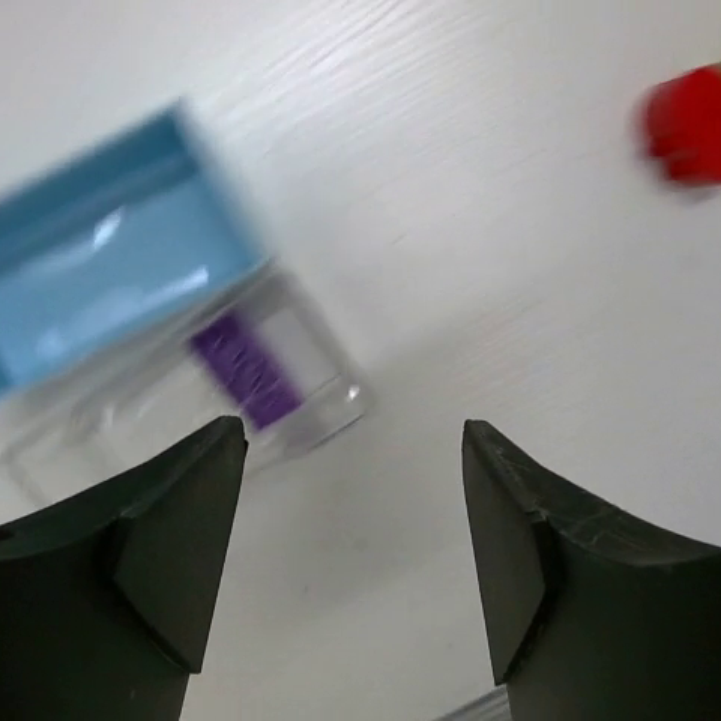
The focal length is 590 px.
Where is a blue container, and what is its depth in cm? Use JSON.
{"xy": [128, 236], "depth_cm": 31.2}
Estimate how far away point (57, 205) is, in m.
0.30
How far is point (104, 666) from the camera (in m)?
0.08
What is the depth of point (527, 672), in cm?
8.7
